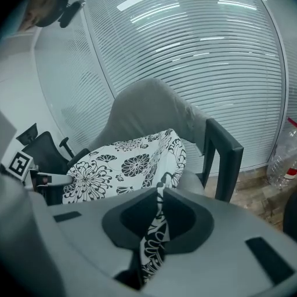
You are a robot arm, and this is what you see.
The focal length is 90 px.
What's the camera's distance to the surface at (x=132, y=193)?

about 87 mm

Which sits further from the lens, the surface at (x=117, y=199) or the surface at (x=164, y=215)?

the surface at (x=164, y=215)

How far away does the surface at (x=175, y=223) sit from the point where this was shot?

about 78 mm

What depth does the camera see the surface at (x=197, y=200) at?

about 65 mm

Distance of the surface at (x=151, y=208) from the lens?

about 89 mm

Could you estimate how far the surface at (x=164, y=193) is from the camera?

about 95 mm

